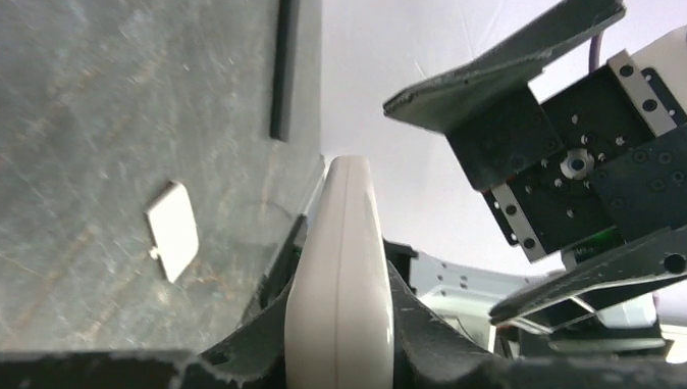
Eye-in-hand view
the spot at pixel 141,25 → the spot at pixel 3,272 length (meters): 0.124
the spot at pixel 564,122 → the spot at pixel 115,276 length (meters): 0.233
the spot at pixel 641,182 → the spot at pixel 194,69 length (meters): 0.245
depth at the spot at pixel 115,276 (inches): 7.9
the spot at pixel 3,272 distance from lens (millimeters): 141
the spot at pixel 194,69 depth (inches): 10.4
